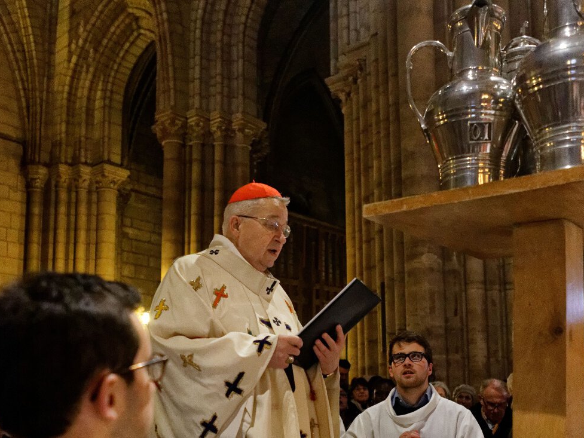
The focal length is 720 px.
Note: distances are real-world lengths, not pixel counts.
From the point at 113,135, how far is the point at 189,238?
3759 millimetres

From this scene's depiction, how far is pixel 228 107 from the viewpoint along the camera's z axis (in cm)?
1159

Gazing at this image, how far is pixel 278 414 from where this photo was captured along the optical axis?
2.98m

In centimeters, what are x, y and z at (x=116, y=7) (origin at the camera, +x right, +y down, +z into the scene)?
(-328, -395, 1349)

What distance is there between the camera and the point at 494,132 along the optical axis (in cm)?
213

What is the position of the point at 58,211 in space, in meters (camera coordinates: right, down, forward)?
(-4.36, -0.15, 13.48)

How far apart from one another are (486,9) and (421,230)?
72 cm

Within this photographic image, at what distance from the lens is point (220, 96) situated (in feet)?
37.8

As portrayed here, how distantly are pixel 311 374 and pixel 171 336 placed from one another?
0.65 meters

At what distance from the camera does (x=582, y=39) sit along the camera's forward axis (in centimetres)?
191

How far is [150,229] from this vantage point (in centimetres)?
1573

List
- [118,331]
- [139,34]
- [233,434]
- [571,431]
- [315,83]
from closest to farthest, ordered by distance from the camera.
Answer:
1. [118,331]
2. [571,431]
3. [233,434]
4. [139,34]
5. [315,83]

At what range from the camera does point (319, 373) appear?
3191 mm

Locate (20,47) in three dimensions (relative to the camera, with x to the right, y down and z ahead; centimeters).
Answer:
(-505, -319, 1339)

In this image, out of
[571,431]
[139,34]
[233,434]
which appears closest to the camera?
[571,431]

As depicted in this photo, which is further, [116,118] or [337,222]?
[337,222]

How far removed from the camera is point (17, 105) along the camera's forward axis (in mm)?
13296

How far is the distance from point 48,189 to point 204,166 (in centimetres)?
379

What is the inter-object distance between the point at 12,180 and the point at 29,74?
6.75ft

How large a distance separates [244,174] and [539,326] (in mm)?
9630

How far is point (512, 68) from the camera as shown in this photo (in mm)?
2469

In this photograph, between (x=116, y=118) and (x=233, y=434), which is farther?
(x=116, y=118)

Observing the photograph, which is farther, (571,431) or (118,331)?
(571,431)
